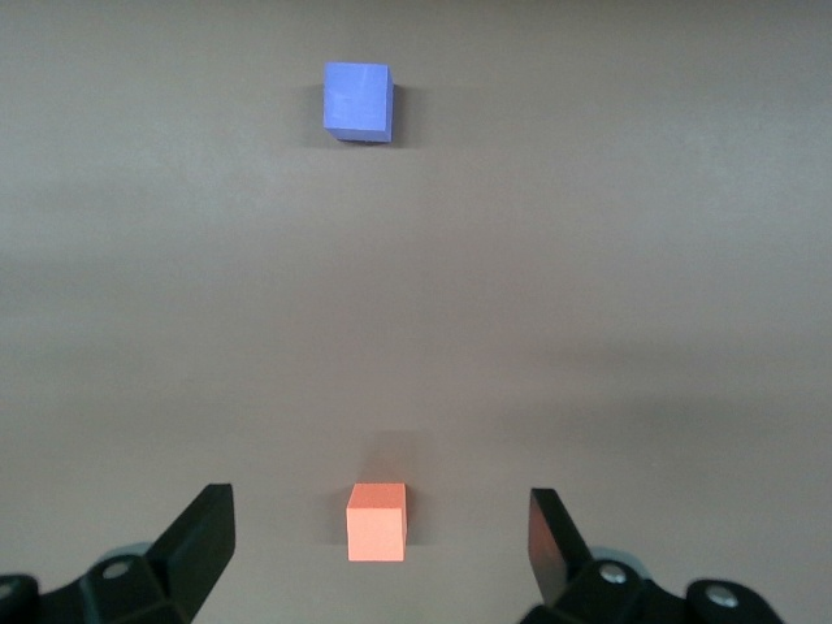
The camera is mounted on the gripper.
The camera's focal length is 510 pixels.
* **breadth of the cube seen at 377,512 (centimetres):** 6.4
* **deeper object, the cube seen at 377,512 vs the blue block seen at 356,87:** cube
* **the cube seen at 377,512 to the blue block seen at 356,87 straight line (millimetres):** 438
